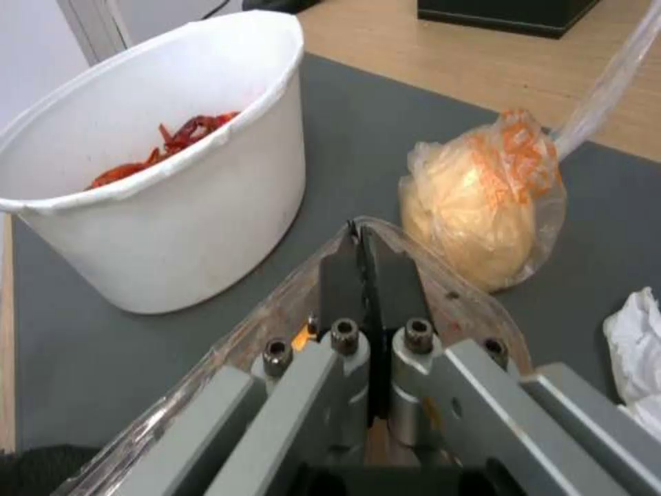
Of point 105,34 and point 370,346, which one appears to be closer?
point 370,346

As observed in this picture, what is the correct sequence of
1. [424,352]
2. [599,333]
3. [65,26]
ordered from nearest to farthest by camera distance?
[424,352] → [599,333] → [65,26]

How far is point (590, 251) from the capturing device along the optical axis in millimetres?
202

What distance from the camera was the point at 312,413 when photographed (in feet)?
0.224

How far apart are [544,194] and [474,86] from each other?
0.215 metres

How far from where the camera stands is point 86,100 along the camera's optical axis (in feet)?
0.996

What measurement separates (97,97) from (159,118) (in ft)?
0.183

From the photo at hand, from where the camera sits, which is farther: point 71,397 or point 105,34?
point 105,34

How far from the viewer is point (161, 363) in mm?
221

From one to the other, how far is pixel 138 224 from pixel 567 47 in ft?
1.435

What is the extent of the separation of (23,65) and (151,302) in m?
0.764

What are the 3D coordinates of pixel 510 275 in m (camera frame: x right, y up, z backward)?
(0.099, -0.012, -0.183)

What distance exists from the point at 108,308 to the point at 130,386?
7.2 cm

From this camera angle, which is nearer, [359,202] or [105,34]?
[359,202]

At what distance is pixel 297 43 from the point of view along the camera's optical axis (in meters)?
0.240

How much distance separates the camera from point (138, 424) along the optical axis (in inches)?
7.79

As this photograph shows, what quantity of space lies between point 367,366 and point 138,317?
0.727ft

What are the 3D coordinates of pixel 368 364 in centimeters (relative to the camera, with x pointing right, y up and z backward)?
(1.0, -2.4, -9.1)

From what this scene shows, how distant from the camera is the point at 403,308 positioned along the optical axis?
10.2cm

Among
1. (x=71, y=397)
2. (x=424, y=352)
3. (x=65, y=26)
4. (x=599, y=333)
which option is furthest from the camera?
(x=65, y=26)

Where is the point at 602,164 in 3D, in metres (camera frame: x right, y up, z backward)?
(0.196, 0.044, -0.240)

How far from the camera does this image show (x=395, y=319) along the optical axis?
0.324 ft

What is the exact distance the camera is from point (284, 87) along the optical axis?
0.689 feet
